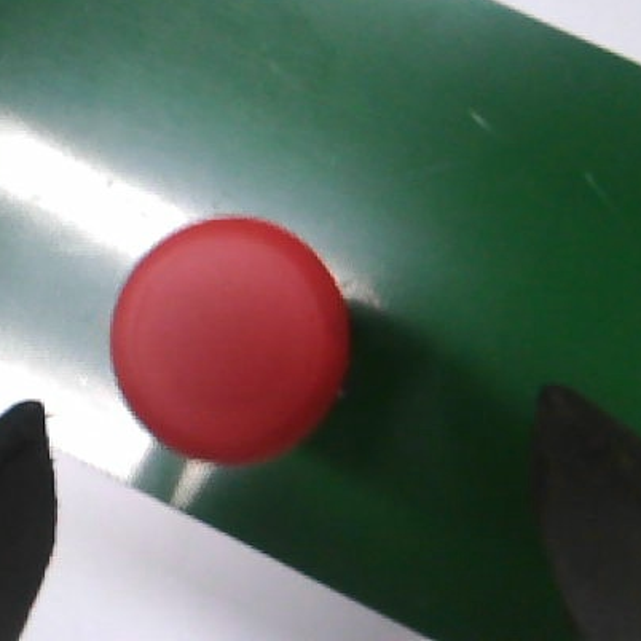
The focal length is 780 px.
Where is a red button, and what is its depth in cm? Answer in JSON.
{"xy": [230, 326], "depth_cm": 10.4}
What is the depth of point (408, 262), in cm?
19.9
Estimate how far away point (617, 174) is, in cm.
19.9
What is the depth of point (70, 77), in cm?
20.6
